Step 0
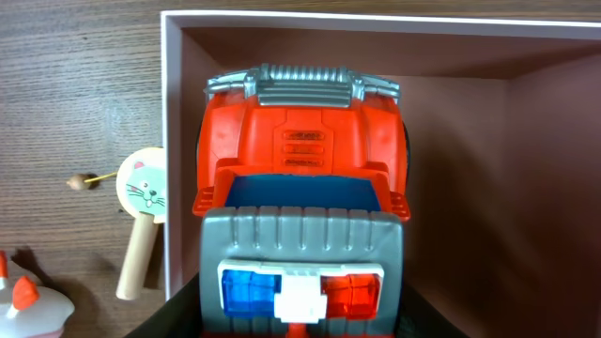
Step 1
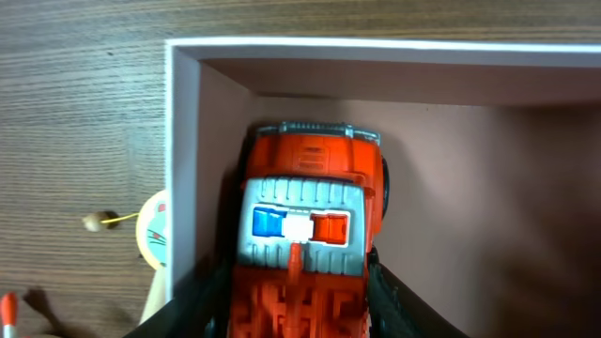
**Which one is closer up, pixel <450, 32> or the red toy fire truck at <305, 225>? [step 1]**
red toy fire truck at <305, 225>

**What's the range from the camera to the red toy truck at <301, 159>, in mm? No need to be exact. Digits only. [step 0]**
72

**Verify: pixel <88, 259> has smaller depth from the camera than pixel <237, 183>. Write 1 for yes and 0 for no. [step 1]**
0

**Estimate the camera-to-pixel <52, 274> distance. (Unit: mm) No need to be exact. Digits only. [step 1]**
186

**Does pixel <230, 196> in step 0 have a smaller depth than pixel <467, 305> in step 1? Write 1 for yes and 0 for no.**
1

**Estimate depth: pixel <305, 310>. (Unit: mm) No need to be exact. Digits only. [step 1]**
87

